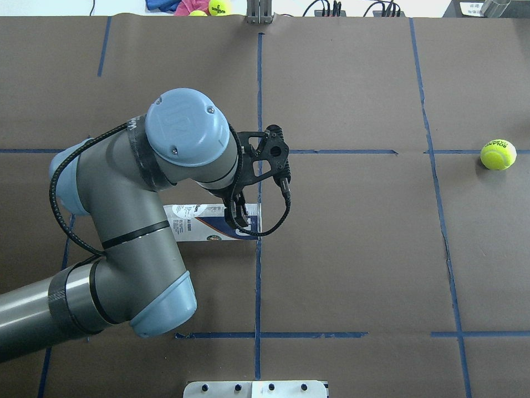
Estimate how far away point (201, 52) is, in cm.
99.5
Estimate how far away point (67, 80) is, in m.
0.967
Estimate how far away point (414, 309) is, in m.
0.777
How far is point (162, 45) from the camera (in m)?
1.004
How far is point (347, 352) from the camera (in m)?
0.747
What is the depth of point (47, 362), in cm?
73.4
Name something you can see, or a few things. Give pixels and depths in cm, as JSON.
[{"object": "Roland Garros tennis ball", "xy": [496, 154], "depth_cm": 83.7}, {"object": "spare yellow tennis ball", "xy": [217, 6], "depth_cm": 111.9}, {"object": "pink cloth", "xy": [187, 5], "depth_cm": 116.0}, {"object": "blue cloth", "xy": [153, 5], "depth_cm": 117.7}]
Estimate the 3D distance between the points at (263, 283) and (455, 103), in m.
0.640
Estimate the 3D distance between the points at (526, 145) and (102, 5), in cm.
123.9
